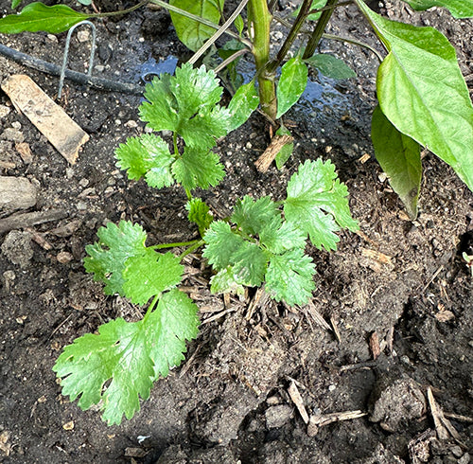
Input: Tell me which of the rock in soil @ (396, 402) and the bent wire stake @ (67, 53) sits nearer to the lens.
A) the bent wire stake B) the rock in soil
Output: B
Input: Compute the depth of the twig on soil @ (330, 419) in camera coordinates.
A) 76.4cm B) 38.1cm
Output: B
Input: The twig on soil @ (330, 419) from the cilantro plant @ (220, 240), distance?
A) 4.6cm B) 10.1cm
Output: B
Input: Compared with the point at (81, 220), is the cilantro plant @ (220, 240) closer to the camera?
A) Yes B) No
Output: A
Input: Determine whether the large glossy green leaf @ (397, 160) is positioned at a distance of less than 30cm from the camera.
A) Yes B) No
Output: B
